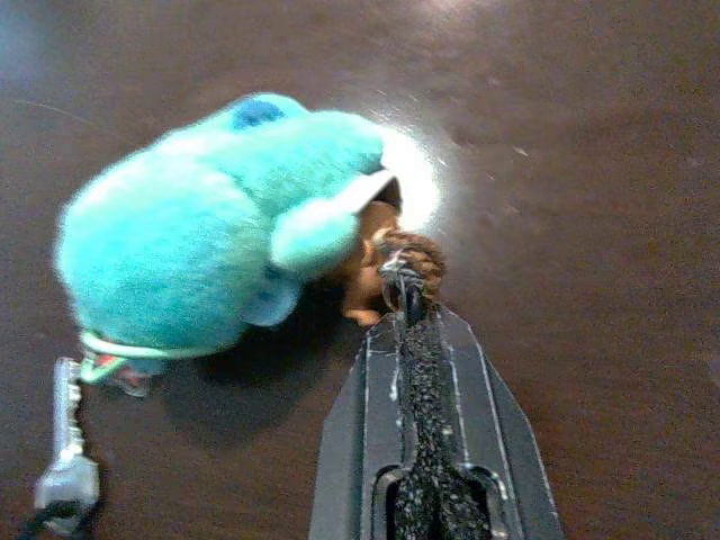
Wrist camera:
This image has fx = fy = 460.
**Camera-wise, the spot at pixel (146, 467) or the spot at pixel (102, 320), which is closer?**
the spot at pixel (102, 320)

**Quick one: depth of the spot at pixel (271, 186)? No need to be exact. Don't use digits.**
twelve centimetres

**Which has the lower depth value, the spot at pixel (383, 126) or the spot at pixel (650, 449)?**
the spot at pixel (650, 449)

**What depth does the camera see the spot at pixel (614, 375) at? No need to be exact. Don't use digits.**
eleven centimetres

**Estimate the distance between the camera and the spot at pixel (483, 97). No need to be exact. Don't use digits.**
fifteen centimetres

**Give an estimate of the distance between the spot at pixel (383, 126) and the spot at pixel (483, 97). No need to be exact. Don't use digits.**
three centimetres

